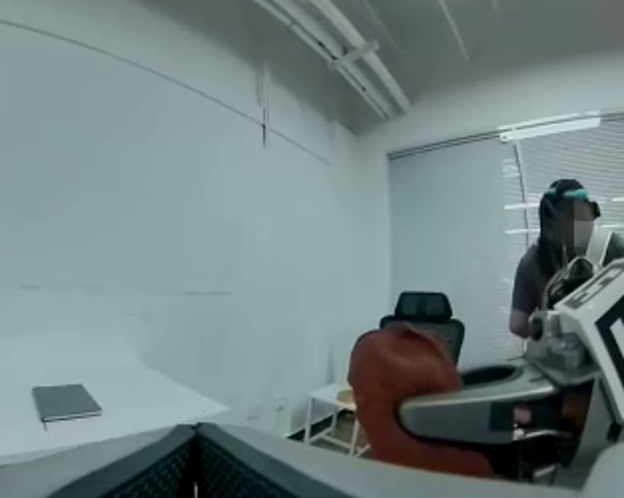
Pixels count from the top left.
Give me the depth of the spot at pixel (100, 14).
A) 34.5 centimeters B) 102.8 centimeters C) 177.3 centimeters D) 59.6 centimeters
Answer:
B
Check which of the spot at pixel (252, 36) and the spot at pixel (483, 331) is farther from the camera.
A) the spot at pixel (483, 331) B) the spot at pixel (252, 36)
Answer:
A
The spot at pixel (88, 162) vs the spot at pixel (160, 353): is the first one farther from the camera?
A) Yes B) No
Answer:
B
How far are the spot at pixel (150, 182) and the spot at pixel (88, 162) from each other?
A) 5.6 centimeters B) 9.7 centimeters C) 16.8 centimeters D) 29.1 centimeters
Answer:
D
